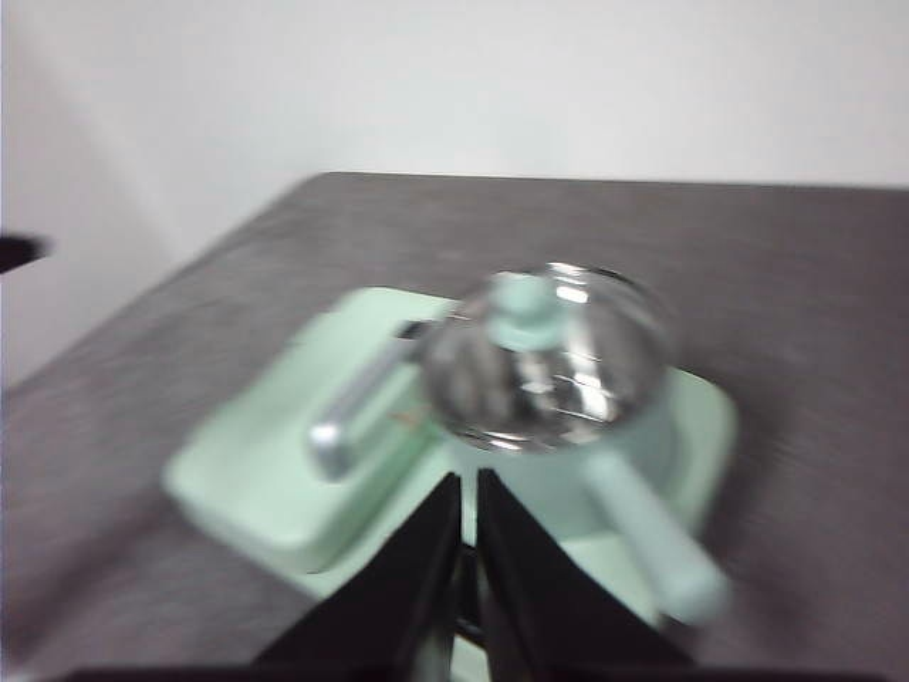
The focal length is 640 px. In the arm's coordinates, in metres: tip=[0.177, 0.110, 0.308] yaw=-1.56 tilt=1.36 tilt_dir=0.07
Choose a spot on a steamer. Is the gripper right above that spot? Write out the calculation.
Steamer: pixel (548, 375)
Spot straight below the gripper: below the image
Error right in the image ≈ 0.010 m
Error up in the image ≈ 0.236 m
Image right, in the arm's axes = (cos(yaw), sin(yaw)) = (cos(-1.56), sin(-1.56)) = (0.011, -1.000)
Image up, in the arm's axes = (-sin(yaw), cos(yaw)) = (1.000, 0.011)
Move = error right × image right + error up × image up = 0.010 × (0.011, -1.000) + 0.236 × (1.000, 0.011) = (0.236, -0.007) m
New position = tip + move = (0.177, 0.110) + (0.236, -0.007) = (0.413, 0.103) m
Length of the move = √(0.236² + (-0.007)²) = 0.236 m
Lined up (within 0.02 m)? 0.236 ≥ 0.02, so no
